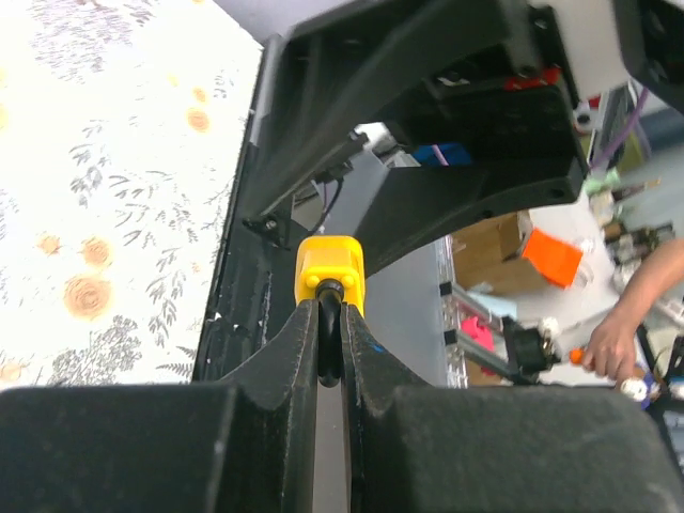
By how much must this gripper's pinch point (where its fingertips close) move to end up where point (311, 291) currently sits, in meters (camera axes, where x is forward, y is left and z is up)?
(0.005, 0.007, 0.007)

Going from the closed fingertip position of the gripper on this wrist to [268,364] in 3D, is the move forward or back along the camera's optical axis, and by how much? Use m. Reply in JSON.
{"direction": "back", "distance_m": 0.061}

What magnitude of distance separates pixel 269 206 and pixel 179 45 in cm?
46.8

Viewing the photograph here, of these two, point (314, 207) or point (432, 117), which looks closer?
point (432, 117)

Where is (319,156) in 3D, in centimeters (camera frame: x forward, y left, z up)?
(16.0, 0.6, 4.0)

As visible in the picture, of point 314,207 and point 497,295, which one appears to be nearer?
point 314,207

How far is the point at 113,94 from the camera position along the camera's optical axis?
0.431 meters

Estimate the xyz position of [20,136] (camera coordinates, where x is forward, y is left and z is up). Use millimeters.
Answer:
(349, 264, 105)

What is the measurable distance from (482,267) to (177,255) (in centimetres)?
195.4

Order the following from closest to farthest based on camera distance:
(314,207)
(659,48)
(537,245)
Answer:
(659,48)
(314,207)
(537,245)

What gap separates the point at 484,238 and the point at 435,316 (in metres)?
1.546

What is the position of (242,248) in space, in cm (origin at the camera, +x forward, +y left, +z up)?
(49.8, 10.9, 1.4)

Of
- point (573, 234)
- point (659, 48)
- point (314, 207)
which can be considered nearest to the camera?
point (659, 48)

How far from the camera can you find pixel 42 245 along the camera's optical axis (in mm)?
335

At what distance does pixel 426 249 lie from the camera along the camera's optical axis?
0.892m

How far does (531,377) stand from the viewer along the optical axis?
989mm

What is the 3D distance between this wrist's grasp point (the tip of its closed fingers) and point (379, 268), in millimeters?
73

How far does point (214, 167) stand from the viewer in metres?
0.505

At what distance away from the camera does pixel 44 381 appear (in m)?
0.307

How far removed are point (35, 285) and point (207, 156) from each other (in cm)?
24.5

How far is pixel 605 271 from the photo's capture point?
2103 mm

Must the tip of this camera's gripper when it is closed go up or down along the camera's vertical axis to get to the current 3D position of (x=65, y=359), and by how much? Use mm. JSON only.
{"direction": "down", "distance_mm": 59}

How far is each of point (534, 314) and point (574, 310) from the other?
0.184 meters

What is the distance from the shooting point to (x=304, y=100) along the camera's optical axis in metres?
0.173

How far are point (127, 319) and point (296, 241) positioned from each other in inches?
10.07

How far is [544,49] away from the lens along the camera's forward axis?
15.2 centimetres

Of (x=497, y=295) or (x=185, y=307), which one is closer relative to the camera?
(x=185, y=307)
